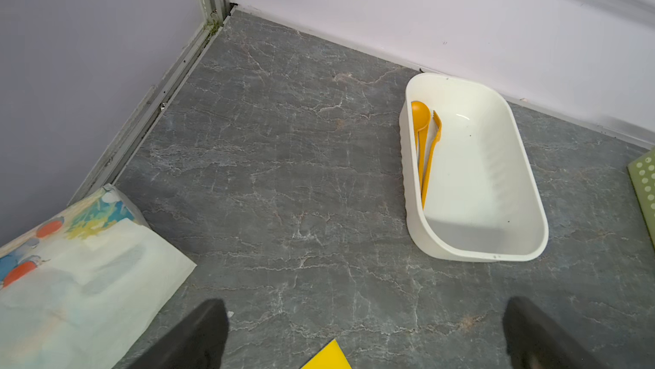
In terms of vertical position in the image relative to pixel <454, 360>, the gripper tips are further up.
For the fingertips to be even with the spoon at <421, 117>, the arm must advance 352 mm.
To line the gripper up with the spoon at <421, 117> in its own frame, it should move 98 mm right and 66 mm down.
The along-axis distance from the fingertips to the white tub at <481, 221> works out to 249 mm.
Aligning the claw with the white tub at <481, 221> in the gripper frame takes 169 mm right and 167 mm down.
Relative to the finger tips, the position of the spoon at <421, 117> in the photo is higher.
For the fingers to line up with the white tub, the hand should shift 169 mm right.
